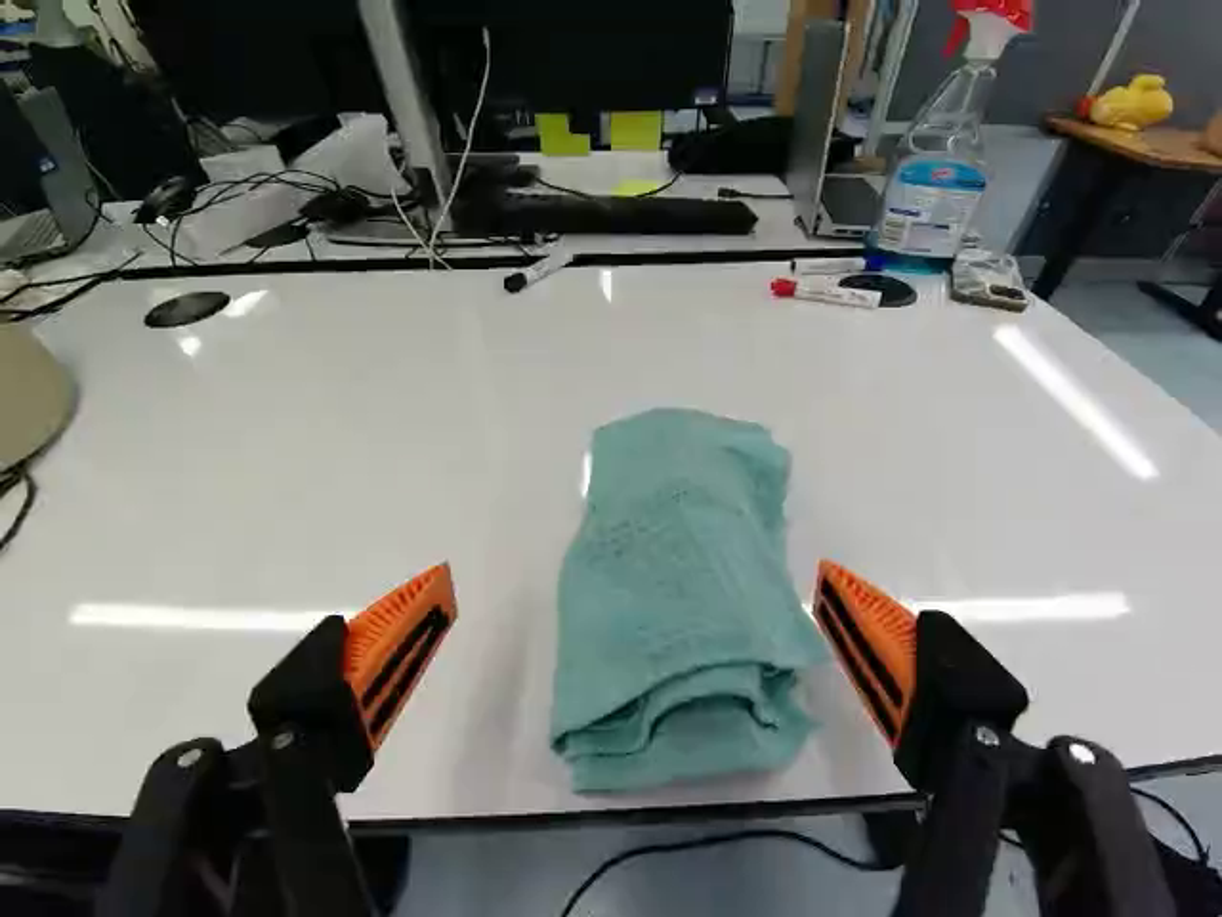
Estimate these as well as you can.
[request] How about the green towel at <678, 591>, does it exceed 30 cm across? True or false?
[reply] False
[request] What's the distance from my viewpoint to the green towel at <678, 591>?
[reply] Approx. 21.0 cm
